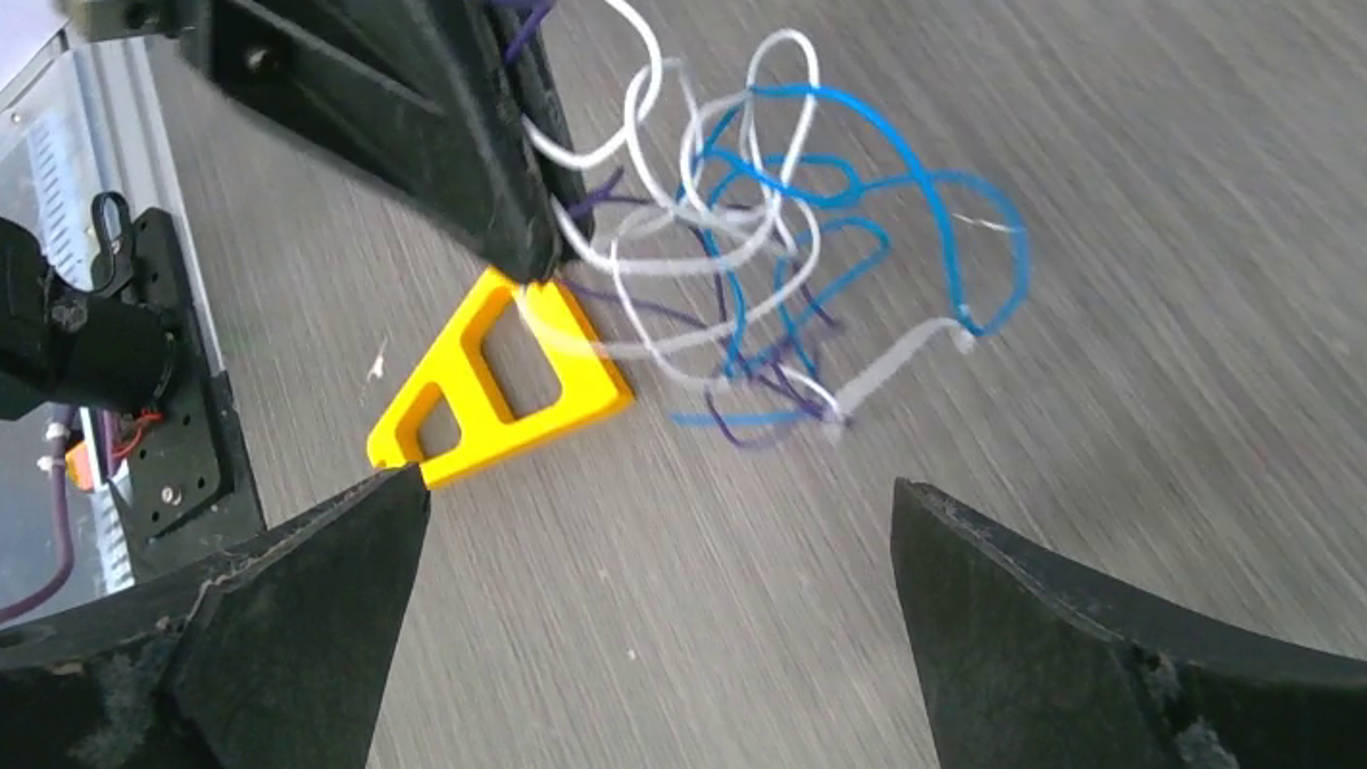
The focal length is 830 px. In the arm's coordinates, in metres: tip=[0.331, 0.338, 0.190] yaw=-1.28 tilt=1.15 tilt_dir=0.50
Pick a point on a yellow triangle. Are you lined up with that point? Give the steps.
Yellow triangle: at (452, 377)
Where the gripper would land if it went straight down: (857, 545)
Gap right in the picture ≈ -0.176 m
Gap up in the picture ≈ 0.077 m
Picture right, in the arm's axes = (cos(yaw), sin(yaw)) = (cos(-1.28), sin(-1.28)) = (0.287, -0.958)
Picture up, in the arm's axes = (-sin(yaw), cos(yaw)) = (0.958, 0.287)
Move = gap right · picture right + gap up · picture up = -0.176 · (0.287, -0.958) + 0.077 · (0.958, 0.287) = (0.023, 0.191) m
Target = tip + move = (0.331, 0.338) + (0.023, 0.191) = (0.354, 0.529) m
Distance to move = √(0.023² + 0.191²) = 0.192 m
Lined up (within 0.02 m)? 0.192 ≥ 0.02, so no
